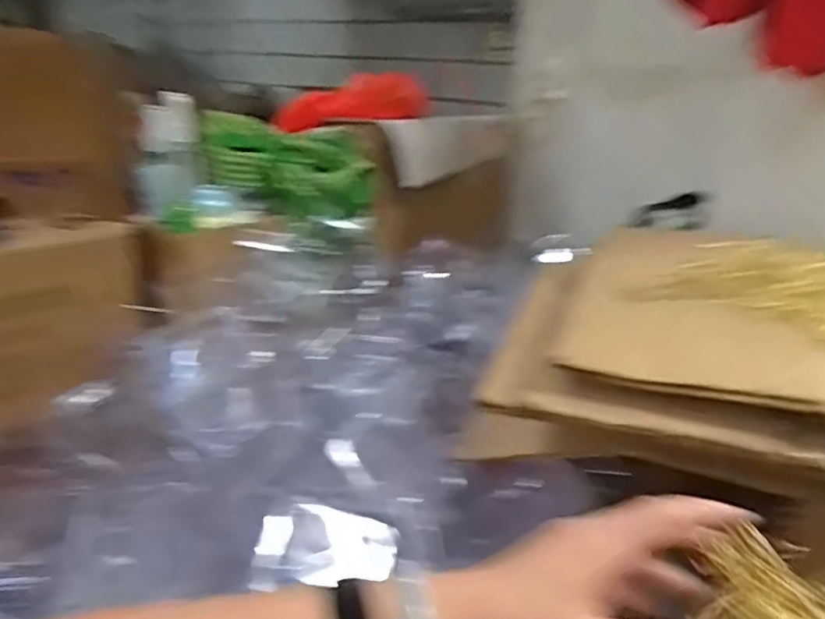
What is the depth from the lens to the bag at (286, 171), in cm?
72.2
